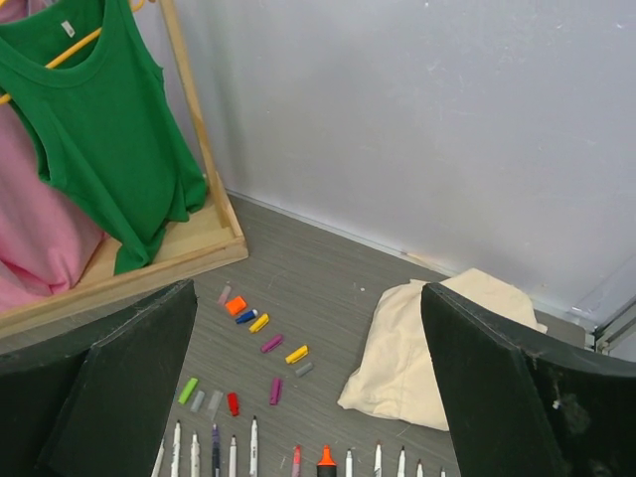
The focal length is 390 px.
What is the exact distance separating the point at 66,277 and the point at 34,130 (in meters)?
0.331

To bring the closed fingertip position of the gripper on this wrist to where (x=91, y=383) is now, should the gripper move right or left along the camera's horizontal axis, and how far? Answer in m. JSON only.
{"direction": "left", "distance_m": 0.044}

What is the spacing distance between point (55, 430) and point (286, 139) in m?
0.739

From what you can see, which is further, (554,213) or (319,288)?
(319,288)

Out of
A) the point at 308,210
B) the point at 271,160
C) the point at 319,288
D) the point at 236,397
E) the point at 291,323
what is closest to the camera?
the point at 236,397

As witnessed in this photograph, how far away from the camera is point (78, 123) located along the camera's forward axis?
54.4 cm

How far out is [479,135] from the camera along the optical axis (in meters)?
0.582

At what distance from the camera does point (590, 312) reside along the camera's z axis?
70.7 cm

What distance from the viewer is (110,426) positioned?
0.089 metres

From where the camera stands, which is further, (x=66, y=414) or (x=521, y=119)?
(x=521, y=119)

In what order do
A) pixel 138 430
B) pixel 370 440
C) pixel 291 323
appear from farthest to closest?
1. pixel 291 323
2. pixel 370 440
3. pixel 138 430

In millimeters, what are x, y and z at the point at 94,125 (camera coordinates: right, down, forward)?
(-322, -174, 572)

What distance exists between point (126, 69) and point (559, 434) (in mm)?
718

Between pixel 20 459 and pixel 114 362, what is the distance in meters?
0.026

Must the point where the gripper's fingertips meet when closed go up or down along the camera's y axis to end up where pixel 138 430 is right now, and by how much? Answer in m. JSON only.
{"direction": "down", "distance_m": 0.032}

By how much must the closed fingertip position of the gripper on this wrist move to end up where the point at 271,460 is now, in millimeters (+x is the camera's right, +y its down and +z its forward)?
(-57, 297, 411)

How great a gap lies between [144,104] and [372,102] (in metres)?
0.392

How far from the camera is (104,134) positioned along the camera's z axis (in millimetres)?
595

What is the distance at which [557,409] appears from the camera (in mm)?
67

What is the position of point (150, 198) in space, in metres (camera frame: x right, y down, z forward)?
(-0.306, -0.085, 0.735)

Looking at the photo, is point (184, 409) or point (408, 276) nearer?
point (184, 409)

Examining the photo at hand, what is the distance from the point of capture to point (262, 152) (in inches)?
32.46

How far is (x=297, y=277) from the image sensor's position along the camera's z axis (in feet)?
2.541

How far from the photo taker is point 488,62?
509 millimetres

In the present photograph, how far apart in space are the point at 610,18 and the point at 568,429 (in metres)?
0.537

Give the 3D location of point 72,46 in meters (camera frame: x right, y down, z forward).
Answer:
(-0.324, -0.265, 0.520)

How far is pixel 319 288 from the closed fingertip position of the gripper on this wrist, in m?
0.611
